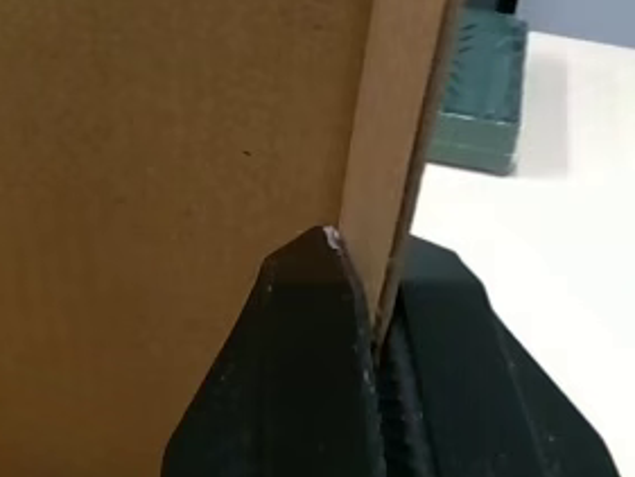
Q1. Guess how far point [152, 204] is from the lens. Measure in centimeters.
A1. 12.6 cm

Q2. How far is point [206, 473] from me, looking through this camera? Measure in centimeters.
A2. 6.5 cm

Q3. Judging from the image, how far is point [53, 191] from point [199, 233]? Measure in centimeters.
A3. 2.3 cm

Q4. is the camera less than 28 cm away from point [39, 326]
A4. Yes

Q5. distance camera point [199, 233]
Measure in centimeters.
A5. 12.7 cm

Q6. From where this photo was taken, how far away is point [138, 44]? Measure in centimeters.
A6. 10.9 cm

